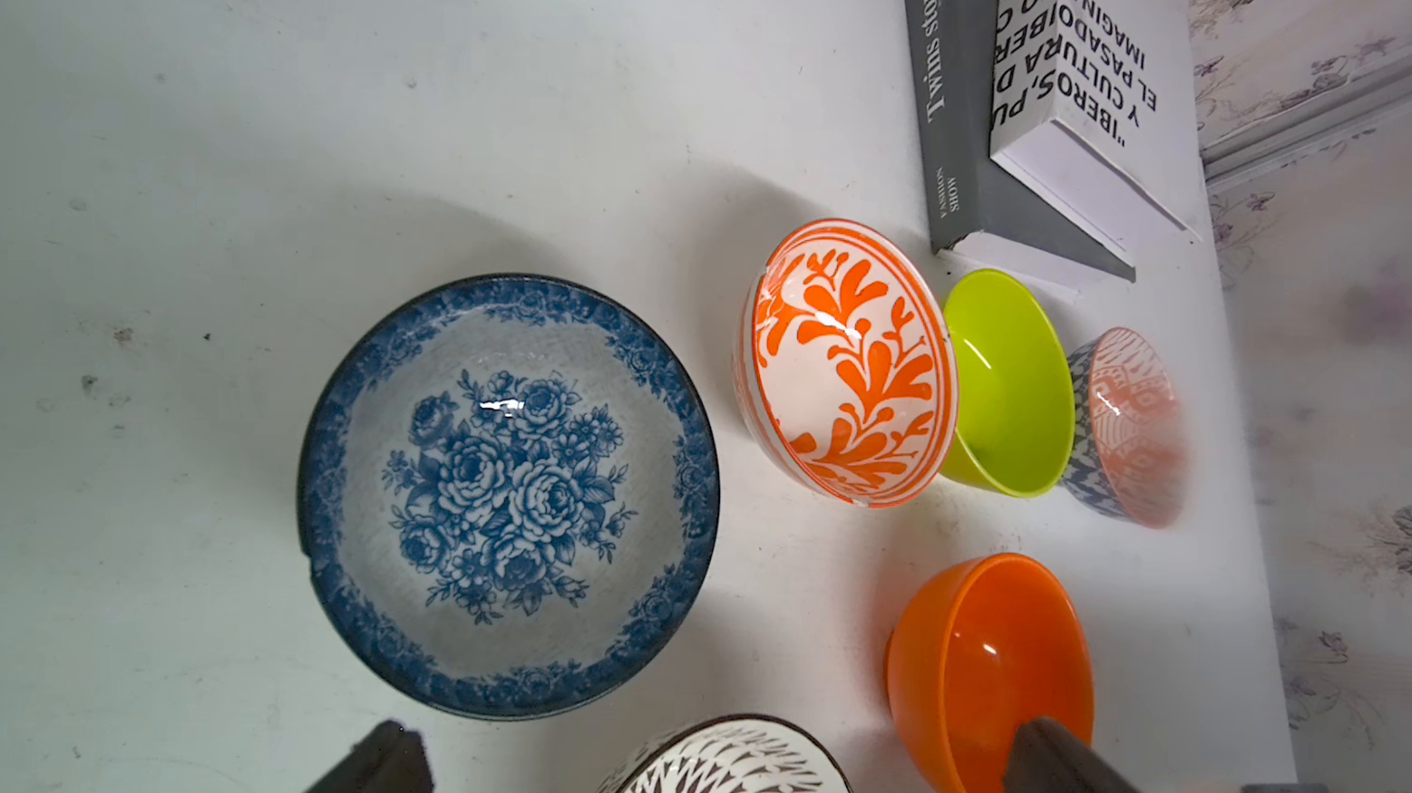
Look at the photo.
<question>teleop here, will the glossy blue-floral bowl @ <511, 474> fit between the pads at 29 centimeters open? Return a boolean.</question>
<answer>True</answer>
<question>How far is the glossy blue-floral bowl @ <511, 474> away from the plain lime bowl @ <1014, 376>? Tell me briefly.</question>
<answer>My estimate is 28.6 centimeters.</answer>
